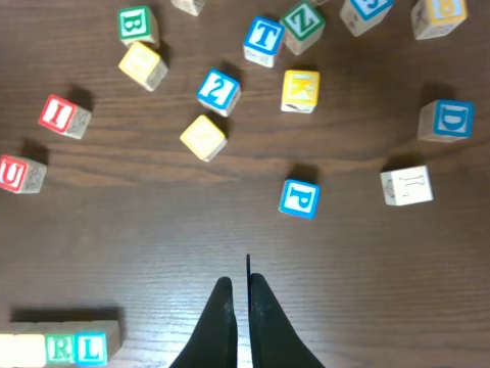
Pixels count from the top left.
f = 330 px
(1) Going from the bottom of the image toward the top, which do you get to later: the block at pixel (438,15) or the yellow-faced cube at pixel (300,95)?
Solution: the block
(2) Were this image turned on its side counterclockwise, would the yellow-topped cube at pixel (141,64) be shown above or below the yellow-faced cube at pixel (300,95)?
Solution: below
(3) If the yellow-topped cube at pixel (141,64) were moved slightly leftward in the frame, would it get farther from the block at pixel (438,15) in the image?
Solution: yes
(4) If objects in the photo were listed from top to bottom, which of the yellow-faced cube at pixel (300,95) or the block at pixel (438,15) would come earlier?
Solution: the block
